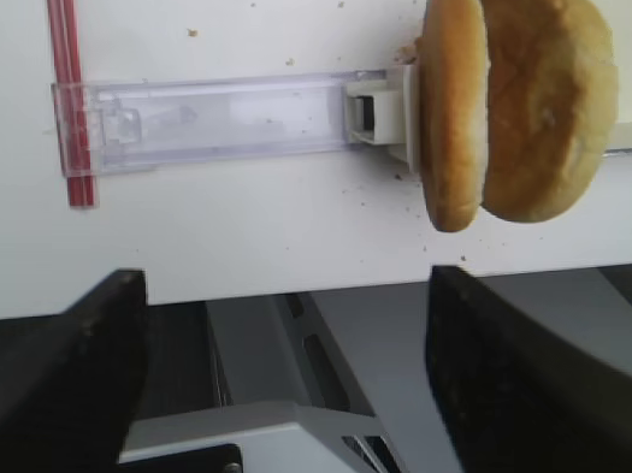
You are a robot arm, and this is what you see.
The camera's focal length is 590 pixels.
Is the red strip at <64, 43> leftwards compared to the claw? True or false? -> true
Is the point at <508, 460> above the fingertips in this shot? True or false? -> false
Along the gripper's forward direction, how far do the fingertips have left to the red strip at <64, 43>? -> 144 millimeters
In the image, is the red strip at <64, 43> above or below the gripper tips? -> above
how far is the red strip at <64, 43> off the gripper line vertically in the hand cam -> 31 millimeters up
